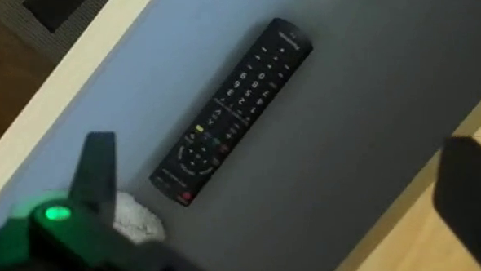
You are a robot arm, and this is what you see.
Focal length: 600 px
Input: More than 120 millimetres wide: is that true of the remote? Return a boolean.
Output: False
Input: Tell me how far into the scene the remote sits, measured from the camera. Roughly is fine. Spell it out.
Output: Five hundred eighty-six millimetres.
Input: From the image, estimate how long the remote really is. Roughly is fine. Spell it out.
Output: Two hundred eleven millimetres.
